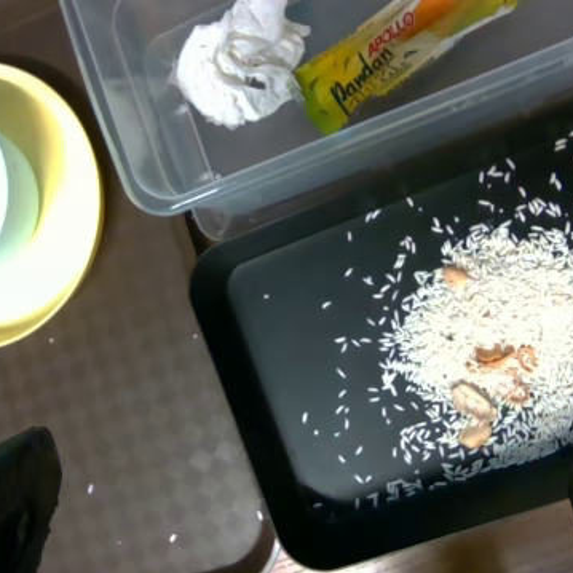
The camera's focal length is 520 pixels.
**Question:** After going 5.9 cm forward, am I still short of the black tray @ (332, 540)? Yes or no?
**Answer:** yes

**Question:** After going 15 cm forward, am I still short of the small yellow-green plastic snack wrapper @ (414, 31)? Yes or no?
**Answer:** yes

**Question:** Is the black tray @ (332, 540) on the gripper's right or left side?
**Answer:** right

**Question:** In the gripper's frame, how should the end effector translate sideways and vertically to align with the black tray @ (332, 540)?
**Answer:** right 1.3 cm, down 18.6 cm

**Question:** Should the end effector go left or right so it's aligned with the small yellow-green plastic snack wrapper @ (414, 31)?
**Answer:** right

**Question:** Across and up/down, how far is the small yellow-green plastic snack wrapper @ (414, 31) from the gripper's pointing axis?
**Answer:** right 5.8 cm, up 8.1 cm

